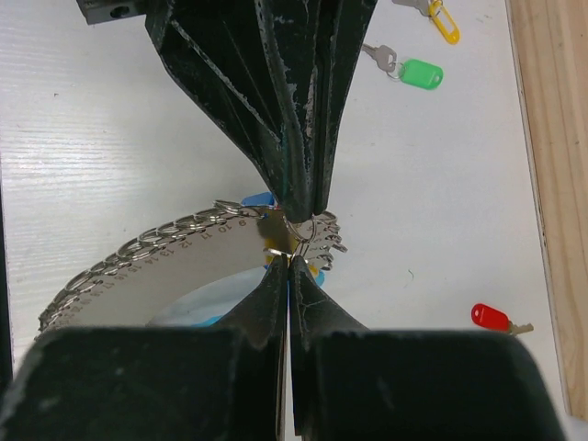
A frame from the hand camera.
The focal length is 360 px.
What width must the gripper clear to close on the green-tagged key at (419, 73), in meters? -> The green-tagged key at (419, 73): about 0.02 meters.
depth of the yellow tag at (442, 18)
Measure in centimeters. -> 37 centimeters or so.
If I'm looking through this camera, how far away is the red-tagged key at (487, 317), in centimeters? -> Estimated at 36 centimeters.
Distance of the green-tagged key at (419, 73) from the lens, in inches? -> I'd estimate 13 inches.
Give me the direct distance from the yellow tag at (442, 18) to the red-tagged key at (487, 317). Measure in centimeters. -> My estimate is 31 centimeters.
